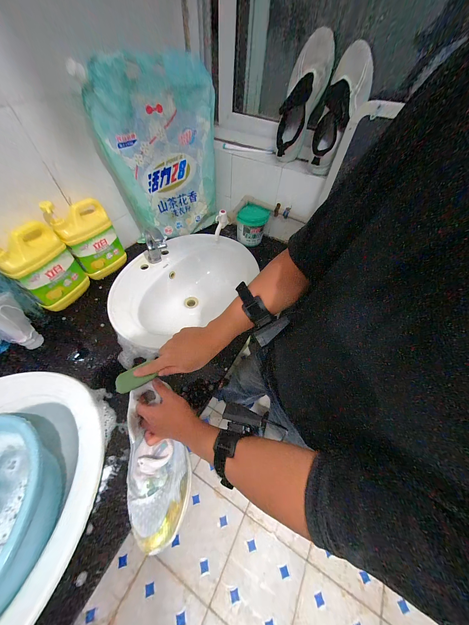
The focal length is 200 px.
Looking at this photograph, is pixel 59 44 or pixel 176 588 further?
pixel 176 588

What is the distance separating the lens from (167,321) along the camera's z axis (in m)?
0.684

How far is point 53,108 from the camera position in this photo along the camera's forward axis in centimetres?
47.2

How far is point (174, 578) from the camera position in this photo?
810mm

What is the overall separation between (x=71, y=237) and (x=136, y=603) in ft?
4.274

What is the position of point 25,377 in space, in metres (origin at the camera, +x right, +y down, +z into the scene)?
(-0.493, 0.153, 0.482)

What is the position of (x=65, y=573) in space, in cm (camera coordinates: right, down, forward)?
(-26.9, 41.7, 32.6)

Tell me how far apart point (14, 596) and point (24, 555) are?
4.3 cm

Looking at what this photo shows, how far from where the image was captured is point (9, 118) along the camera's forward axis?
16.92 inches

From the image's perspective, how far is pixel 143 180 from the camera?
26.55 inches

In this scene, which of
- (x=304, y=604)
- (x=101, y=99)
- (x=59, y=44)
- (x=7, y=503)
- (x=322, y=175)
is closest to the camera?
(x=7, y=503)

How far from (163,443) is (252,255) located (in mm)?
704

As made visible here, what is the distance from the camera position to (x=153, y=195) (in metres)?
0.712

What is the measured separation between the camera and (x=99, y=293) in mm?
678

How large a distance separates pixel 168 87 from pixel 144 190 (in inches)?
11.26

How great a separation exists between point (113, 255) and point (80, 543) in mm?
694

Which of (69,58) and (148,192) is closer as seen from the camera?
(69,58)

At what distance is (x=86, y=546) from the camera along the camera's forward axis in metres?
0.346

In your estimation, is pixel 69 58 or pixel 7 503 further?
pixel 69 58

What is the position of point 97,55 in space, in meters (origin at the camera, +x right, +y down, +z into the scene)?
(-0.301, -0.564, 0.448)

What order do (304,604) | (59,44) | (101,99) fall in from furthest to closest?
(304,604) → (101,99) → (59,44)

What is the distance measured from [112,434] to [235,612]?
0.976m

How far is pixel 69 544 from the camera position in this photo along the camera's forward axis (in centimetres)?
34.7
